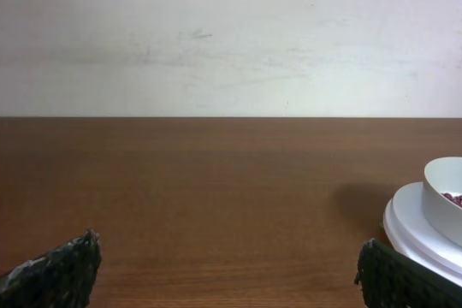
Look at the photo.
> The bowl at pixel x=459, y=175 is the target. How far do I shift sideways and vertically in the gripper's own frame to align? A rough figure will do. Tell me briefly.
Shift 10 in to the right and 4 in down.
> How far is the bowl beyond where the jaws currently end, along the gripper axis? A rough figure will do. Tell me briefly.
About 8 in, forward only.
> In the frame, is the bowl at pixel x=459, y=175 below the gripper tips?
No.
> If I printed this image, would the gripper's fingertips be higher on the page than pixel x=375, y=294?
Yes.
